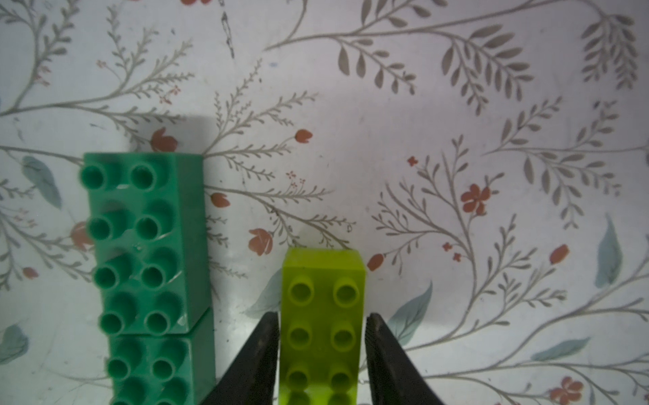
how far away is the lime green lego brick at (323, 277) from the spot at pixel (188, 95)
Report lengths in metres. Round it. They're about 0.09 m apart.
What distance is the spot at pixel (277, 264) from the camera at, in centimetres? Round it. Looks like 10 cm.
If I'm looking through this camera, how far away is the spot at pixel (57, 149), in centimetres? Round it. The spot at pixel (57, 149) sits about 9 cm away.
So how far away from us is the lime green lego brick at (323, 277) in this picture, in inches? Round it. Somewhere near 3 in.
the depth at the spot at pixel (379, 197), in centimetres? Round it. 10 cm from the camera.
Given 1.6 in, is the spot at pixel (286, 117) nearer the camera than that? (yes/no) no
